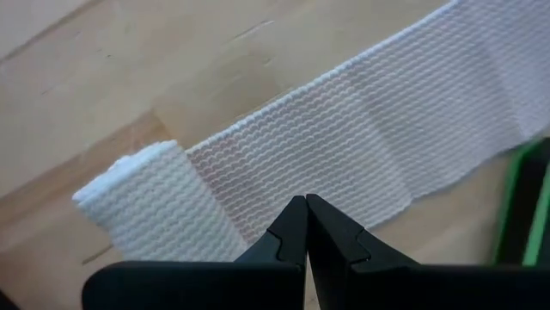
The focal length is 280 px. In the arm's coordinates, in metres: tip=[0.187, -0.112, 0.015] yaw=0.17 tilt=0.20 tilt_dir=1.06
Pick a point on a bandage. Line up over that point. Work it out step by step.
Bandage: at (283, 160)
Spot straight below the gripper: (292, 189)
Gap right in the picture ~ -0.005 m
Gap up in the picture ~ 0.015 m
Picture right, in the arm's axes = (cos(yaw), sin(yaw)) = (cos(0.17), sin(0.17)) = (0.986, 0.169)
Picture up, in the arm's axes = (-sin(yaw), cos(yaw)) = (-0.169, 0.986)
Move = gap right * picture right + gap up * picture up = -0.005 * (0.986, 0.169) + 0.015 * (-0.169, 0.986) = (-0.007, 0.014) m
New position = tip + move = (0.187, -0.112) + (-0.007, 0.014) = (0.180, -0.098) m
Length of the move = sqrt((-0.007)**2 + 0.014**2) = 0.016 m
Lined up to begin with (within 0.02 m)? 0.016 < 0.02, so yes
